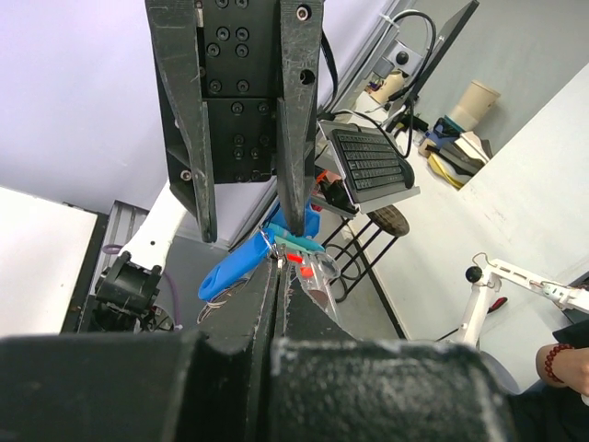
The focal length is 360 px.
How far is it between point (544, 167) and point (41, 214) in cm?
236.4

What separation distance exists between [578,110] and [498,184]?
0.548m

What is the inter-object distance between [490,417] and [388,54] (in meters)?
0.728

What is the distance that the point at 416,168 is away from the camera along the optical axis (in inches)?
112.46

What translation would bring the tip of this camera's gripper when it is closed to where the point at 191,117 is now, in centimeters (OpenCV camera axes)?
(-4.0, -6.5, 1.2)

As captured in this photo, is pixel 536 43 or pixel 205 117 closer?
pixel 205 117

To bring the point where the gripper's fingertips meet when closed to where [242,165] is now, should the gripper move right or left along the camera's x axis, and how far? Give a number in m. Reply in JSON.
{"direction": "left", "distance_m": 0.024}

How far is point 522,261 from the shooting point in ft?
6.549

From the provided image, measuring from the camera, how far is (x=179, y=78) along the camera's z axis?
0.536 feet

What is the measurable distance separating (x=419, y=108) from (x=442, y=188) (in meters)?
1.022

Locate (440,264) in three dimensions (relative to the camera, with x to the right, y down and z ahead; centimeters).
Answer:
(99.7, 26.7, 243.3)

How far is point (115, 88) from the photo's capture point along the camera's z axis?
648mm

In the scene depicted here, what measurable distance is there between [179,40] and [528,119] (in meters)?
2.769

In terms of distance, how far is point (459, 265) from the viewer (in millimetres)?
2313

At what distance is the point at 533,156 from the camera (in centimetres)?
211.2

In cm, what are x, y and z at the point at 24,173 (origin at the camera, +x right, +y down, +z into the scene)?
(-53.2, -10.2, 70.9)

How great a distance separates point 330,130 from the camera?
2.238ft

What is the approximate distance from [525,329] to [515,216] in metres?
0.638

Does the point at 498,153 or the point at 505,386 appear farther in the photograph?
the point at 498,153

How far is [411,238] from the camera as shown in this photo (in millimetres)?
2702

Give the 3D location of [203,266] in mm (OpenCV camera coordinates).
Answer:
(-199, 93, 814)

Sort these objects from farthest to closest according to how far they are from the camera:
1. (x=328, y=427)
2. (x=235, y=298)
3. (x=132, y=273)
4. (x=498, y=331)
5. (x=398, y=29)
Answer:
(x=498, y=331) > (x=398, y=29) > (x=132, y=273) > (x=235, y=298) > (x=328, y=427)

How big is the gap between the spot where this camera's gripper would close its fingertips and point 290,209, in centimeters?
2.6

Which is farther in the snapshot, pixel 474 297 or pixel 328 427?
pixel 474 297

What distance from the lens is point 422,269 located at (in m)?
2.538

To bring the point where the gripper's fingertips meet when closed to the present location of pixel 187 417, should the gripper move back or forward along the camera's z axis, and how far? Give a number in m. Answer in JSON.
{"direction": "back", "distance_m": 0.113}

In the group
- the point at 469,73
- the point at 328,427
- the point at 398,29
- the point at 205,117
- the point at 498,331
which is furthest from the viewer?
the point at 469,73
